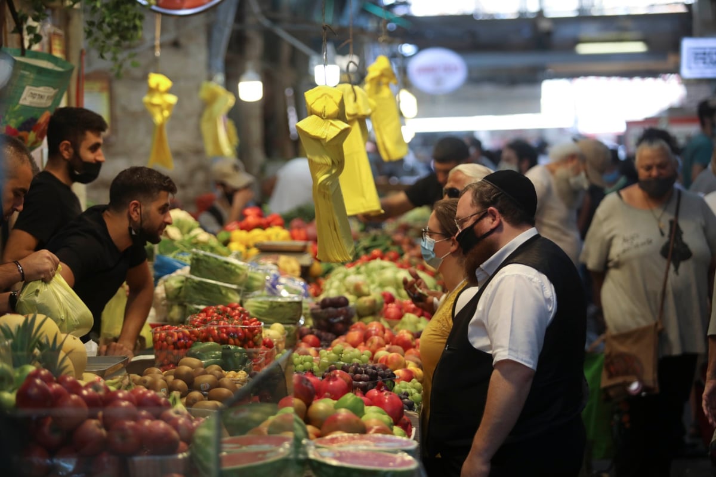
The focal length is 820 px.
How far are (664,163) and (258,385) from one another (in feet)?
14.7

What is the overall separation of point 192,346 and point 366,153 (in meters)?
1.59

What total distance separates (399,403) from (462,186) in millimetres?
1922

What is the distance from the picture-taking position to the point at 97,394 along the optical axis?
7.39 ft

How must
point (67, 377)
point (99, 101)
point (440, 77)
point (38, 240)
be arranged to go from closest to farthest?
point (67, 377) < point (38, 240) < point (99, 101) < point (440, 77)

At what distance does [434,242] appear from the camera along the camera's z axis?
4191 millimetres

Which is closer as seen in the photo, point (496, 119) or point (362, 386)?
point (362, 386)

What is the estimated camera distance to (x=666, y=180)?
5.89 metres

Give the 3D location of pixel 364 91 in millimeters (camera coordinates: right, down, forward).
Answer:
(44, -937, 5191)

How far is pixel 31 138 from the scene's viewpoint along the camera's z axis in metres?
4.54

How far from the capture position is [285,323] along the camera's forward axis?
4.95 metres

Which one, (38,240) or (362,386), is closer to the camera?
(362,386)

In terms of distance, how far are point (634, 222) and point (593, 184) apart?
138 inches

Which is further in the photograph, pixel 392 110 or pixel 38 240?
pixel 392 110

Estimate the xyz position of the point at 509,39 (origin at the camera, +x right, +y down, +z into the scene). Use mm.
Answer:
(3722, -4889, 20094)

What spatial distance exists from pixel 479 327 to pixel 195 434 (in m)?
1.51

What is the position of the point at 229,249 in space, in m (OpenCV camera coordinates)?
(-1.10, 0.10, 6.96)

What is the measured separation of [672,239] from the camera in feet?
19.2

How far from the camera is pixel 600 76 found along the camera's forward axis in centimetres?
2331

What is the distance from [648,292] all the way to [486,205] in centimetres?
305

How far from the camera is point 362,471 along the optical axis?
236 cm

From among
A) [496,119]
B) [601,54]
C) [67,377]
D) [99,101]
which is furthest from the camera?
[496,119]

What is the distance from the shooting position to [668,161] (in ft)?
19.3
